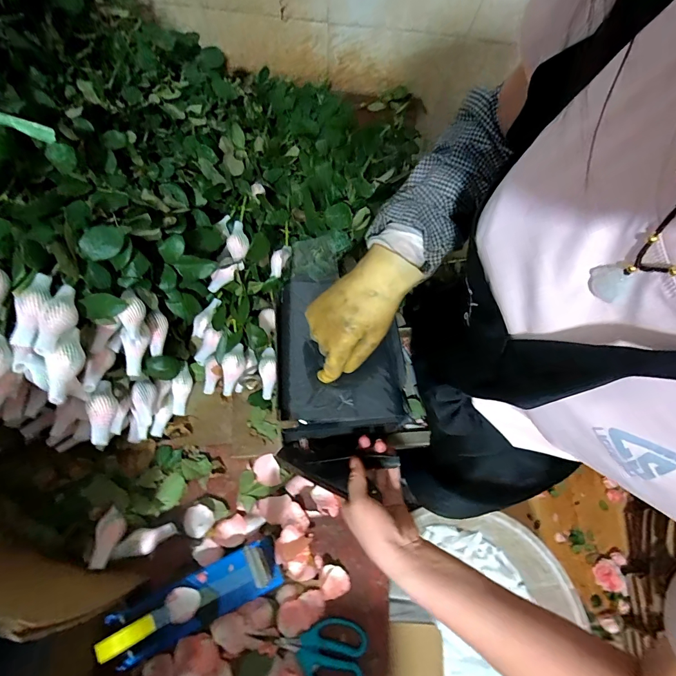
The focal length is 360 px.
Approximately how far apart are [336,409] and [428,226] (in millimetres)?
229

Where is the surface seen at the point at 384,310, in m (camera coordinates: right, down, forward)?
(0.050, -0.029, 0.396)

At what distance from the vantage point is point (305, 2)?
1016mm

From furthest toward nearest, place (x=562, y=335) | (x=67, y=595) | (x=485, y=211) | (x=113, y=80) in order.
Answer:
(x=113, y=80), (x=67, y=595), (x=485, y=211), (x=562, y=335)

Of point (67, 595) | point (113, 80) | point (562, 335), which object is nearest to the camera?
point (562, 335)

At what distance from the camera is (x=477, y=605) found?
31.3 cm

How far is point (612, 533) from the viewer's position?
1.297 metres

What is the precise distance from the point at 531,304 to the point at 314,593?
1.495ft

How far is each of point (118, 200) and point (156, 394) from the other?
0.280 m

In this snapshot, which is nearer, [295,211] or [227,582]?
[227,582]

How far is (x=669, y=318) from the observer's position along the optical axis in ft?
0.621

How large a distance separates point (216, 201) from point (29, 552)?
596mm

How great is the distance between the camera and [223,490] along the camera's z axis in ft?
1.729

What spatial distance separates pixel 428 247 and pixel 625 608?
1.523 m

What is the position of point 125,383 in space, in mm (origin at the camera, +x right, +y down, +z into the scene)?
(-296, 65, 492)

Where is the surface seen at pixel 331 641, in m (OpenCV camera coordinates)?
(-0.009, 0.394, 0.442)

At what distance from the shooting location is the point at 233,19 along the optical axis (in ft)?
3.462

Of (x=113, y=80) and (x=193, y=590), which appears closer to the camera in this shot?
(x=193, y=590)

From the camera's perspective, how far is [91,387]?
433mm

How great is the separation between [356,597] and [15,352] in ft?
1.679

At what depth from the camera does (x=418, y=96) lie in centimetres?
113.1

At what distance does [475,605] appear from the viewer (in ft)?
1.029

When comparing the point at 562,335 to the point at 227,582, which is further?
the point at 227,582
